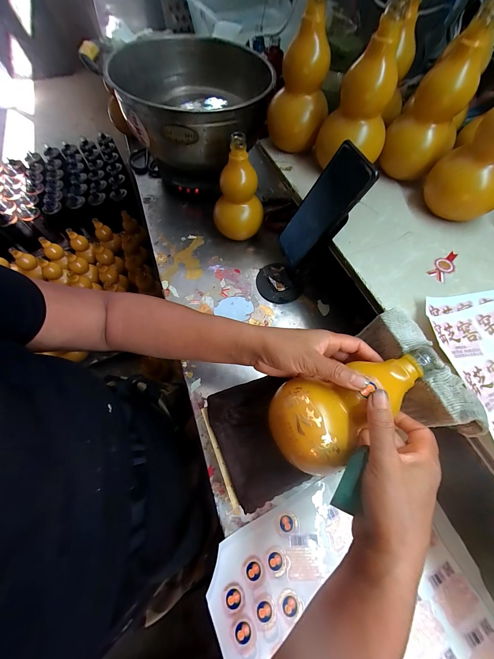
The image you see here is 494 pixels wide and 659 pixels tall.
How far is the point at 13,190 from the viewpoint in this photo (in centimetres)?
104.5

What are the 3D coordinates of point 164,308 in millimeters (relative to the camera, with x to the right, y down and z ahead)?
(-105, -26, 307)

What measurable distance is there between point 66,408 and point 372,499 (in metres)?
0.264

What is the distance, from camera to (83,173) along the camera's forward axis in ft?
3.507

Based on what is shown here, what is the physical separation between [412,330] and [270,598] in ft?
1.110

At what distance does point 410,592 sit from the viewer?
0.162 meters

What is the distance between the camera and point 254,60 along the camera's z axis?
0.500m

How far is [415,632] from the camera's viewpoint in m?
0.266

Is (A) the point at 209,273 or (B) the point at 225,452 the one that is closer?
(B) the point at 225,452

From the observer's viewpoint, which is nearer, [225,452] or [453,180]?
[225,452]

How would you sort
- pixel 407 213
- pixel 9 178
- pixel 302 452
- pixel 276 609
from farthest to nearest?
pixel 9 178, pixel 407 213, pixel 276 609, pixel 302 452

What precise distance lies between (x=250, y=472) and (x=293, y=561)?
0.389 feet

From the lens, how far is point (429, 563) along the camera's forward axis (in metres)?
0.295

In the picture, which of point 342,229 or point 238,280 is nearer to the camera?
point 342,229

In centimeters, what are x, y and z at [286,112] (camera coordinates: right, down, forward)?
(6.6, -36.1, 40.1)

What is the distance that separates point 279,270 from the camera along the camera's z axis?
475mm

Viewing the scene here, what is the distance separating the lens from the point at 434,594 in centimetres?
28.1

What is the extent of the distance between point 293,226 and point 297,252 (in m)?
0.044

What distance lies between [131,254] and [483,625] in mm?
1185

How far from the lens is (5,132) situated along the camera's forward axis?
1.709 m

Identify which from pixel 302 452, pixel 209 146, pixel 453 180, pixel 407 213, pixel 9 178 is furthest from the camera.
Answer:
pixel 9 178

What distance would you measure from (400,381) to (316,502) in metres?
0.199

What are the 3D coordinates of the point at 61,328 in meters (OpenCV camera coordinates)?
(-0.190, -0.001, 0.246)
